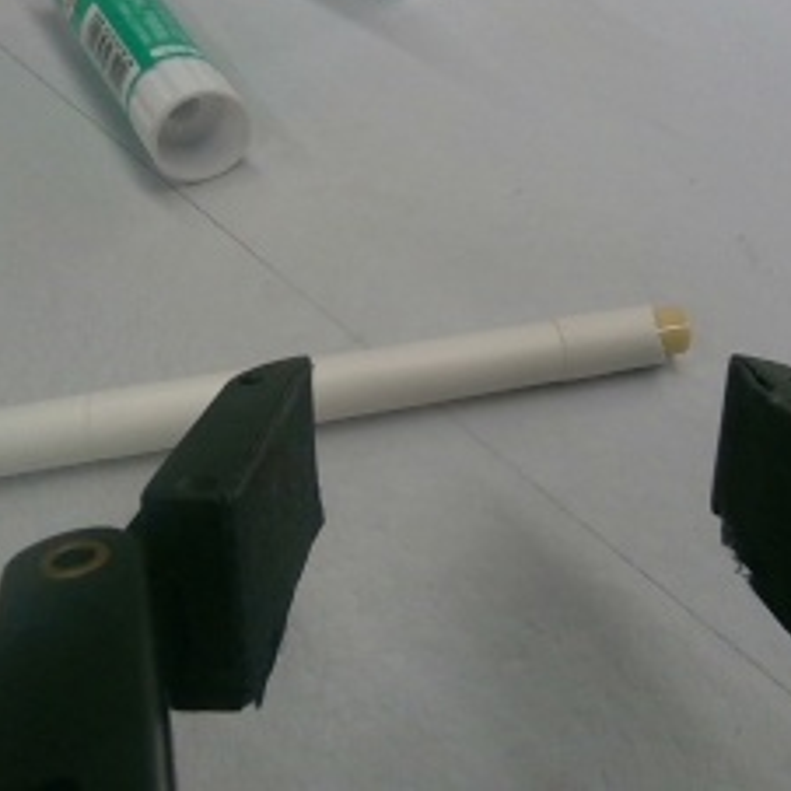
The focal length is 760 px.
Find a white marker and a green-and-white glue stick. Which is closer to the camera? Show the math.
White marker: at (449, 365), depth ≈ 14.9 cm
Green-and-white glue stick: at (138, 57), depth ≈ 17.8 cm
Comparison: 14.9 < 17.8
Closer: white marker
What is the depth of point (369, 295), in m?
0.171
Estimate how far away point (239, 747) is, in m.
0.118
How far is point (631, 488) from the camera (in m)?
0.147
